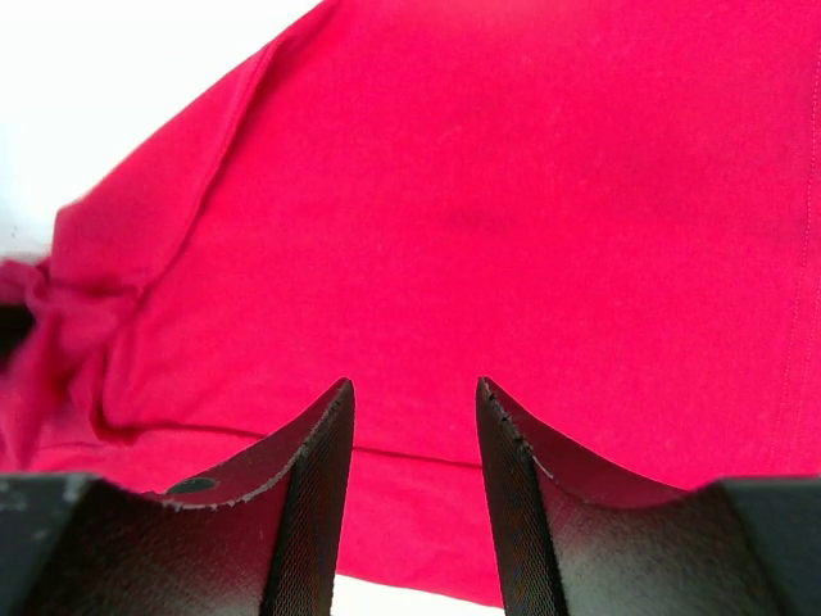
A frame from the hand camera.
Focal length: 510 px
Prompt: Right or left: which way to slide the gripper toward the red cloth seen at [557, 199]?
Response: Right.

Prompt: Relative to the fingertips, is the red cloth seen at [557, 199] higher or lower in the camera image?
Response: Higher.

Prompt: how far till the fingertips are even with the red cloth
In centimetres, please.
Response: 9.9 cm.

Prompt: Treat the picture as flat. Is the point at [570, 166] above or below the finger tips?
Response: Above.

